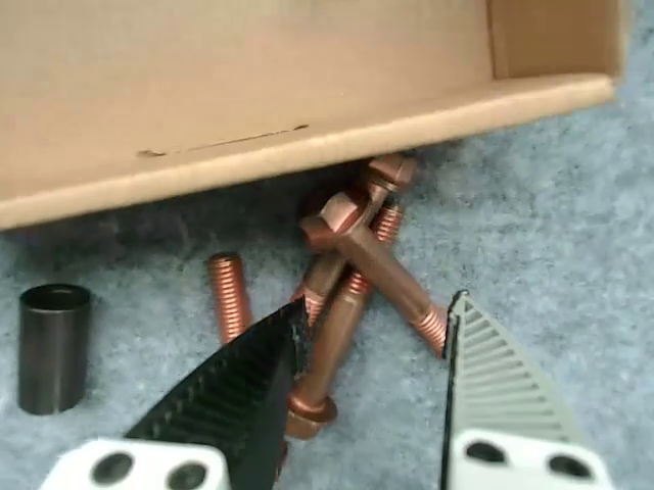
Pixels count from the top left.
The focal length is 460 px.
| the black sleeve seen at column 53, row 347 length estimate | 37 millimetres |
